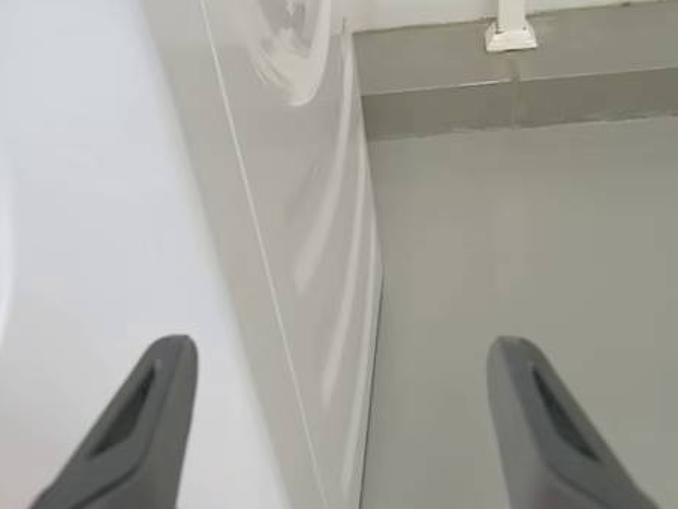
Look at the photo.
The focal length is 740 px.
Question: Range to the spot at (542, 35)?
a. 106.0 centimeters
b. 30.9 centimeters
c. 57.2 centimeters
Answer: a.

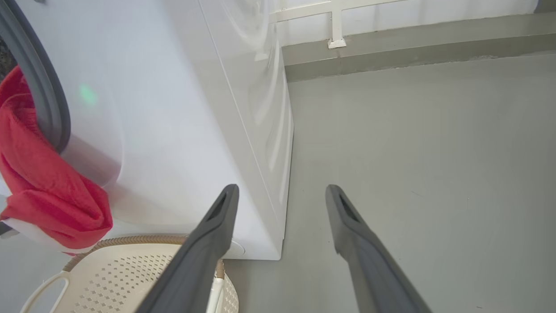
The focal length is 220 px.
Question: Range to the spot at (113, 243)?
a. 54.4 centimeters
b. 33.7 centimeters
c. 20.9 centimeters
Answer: b.

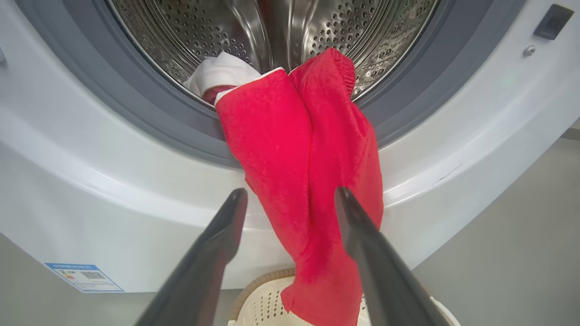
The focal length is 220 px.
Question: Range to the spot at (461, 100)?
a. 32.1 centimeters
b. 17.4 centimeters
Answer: b.

